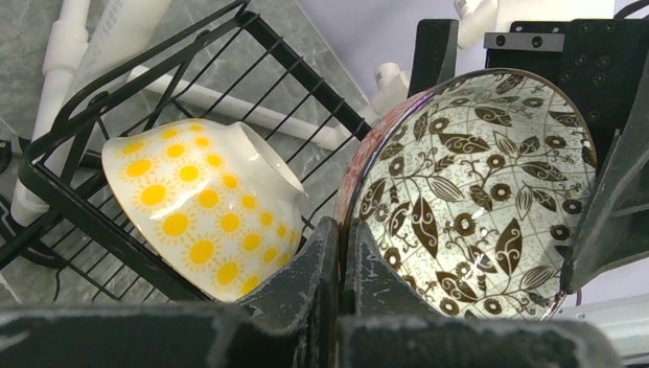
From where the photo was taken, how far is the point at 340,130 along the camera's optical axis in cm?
67.9

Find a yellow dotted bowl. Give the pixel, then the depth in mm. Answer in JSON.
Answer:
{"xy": [199, 201], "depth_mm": 204}

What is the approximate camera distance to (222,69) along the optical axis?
0.656 m

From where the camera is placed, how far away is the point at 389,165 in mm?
188

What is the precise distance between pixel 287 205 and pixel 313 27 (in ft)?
2.242

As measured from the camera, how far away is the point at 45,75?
0.477 meters

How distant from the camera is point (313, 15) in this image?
897mm

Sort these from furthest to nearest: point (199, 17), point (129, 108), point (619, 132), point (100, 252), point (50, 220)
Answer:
point (199, 17)
point (129, 108)
point (100, 252)
point (50, 220)
point (619, 132)

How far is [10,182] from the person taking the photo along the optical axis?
432 mm

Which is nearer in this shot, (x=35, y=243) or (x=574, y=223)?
(x=574, y=223)

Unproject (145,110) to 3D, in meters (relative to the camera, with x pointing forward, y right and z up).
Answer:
(0.553, -0.210, 0.088)

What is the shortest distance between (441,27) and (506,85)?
0.304 ft

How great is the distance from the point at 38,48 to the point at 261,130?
0.876 ft

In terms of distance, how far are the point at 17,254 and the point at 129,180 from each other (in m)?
0.239

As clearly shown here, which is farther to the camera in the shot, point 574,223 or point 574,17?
point 574,17

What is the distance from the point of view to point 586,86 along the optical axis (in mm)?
201

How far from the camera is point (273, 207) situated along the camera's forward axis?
0.728 ft

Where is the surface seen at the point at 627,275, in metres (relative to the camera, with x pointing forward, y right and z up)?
(0.725, 0.519, -0.157)
